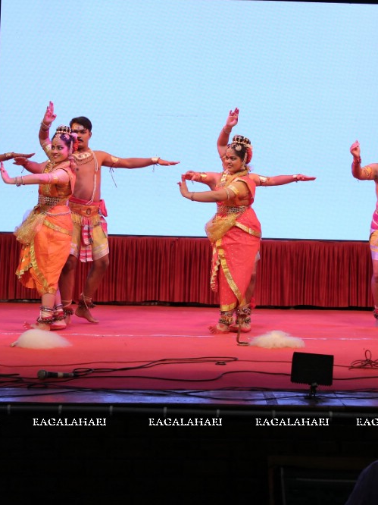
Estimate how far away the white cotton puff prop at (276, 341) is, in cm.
537.5
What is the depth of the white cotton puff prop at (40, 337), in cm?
507.0
